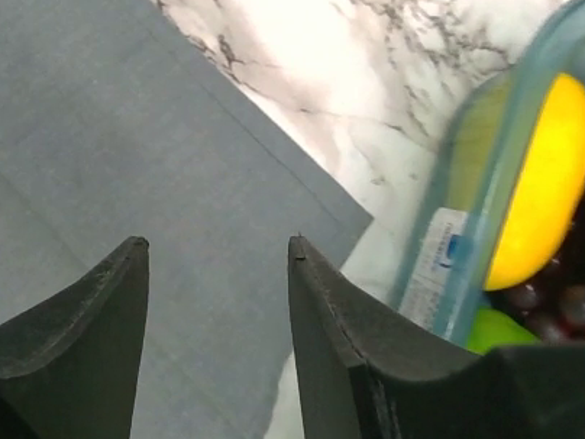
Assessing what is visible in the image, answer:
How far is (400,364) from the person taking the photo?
0.072 meters

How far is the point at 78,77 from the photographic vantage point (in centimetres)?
24.4

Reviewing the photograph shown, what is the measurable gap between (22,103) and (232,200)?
10.6cm

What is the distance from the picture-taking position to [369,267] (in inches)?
12.13

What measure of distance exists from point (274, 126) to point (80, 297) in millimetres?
192

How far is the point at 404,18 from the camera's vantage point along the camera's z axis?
0.980 feet

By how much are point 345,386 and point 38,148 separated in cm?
21.2

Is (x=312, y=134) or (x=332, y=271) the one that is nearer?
(x=332, y=271)

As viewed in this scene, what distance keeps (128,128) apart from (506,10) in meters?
0.219

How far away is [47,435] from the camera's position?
7.1 cm

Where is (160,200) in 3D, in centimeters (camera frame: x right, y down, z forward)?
(-6.3, -0.9, 26.4)

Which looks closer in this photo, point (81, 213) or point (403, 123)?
point (81, 213)

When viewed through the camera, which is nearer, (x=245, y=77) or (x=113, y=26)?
(x=113, y=26)

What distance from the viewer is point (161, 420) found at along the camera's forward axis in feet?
0.905

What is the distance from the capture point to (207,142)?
10.59 inches

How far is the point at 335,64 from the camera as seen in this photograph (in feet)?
0.944

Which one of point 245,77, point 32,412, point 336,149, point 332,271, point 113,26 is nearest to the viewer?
point 32,412

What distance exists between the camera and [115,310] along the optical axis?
108 mm

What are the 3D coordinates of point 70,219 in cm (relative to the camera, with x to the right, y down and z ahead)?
(-10.1, 0.0, 25.1)

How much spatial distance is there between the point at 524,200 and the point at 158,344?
181 mm

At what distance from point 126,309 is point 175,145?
15.7 centimetres

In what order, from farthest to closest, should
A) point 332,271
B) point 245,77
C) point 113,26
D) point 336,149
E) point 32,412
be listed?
1. point 336,149
2. point 245,77
3. point 113,26
4. point 332,271
5. point 32,412

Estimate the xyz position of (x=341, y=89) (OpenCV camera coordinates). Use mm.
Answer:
(25, -67, 290)
